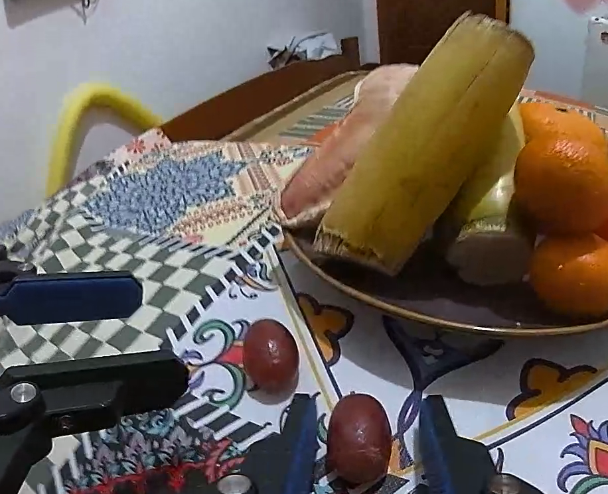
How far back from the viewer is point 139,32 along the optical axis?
125.1cm

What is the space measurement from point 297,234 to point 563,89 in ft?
6.676

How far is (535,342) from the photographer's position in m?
0.137

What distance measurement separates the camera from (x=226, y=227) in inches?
9.64

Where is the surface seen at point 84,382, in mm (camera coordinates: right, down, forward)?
(-58, 32, 92)

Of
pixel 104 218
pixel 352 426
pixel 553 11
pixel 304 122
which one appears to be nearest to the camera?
pixel 352 426

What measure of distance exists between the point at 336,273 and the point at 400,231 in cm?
3.1

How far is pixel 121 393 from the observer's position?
0.317ft

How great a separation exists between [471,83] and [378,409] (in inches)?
4.33

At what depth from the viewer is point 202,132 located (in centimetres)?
86.3

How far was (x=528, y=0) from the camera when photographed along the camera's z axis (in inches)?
58.01

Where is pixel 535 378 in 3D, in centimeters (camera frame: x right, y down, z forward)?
(8.2, 4.5, 12.4)

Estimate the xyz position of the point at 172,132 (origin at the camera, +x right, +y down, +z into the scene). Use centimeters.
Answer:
(-27.0, -23.9, 79.2)

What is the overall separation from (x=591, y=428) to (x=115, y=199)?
34.5 cm

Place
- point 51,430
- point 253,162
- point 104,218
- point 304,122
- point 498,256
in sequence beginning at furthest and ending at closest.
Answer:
point 304,122 > point 253,162 > point 104,218 > point 498,256 > point 51,430

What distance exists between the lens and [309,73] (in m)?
1.146

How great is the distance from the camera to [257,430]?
0.416 ft

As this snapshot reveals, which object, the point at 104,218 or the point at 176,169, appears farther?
the point at 176,169

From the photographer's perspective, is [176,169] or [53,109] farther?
[53,109]

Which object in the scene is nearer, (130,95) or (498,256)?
(498,256)

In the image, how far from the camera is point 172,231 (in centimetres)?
25.6

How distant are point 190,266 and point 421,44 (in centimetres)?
273.7

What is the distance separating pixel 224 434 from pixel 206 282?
0.090m
